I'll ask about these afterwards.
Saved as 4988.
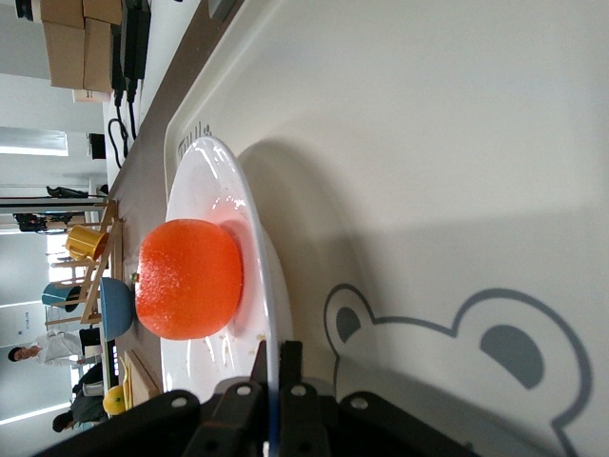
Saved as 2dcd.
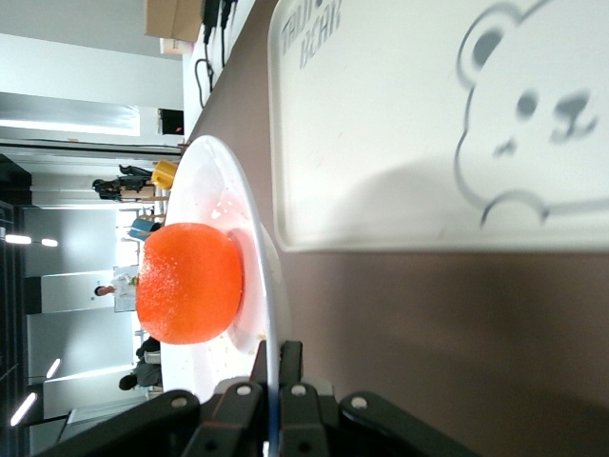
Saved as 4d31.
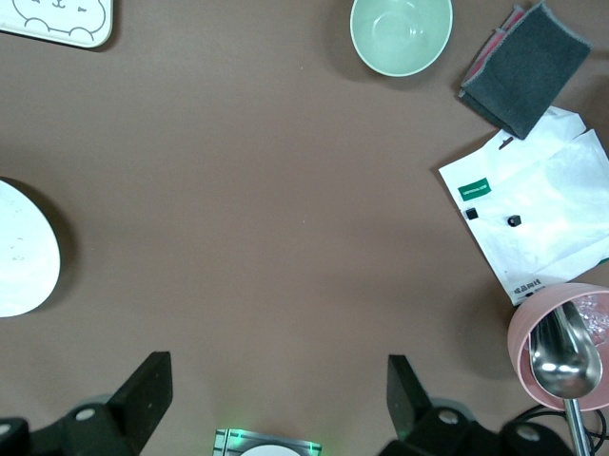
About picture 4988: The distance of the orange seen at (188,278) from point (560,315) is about 163mm.
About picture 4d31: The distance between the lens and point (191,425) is 662mm.
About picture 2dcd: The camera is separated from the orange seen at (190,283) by 193mm.
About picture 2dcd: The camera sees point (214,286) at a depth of 200mm.
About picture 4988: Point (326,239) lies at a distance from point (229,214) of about 82mm.
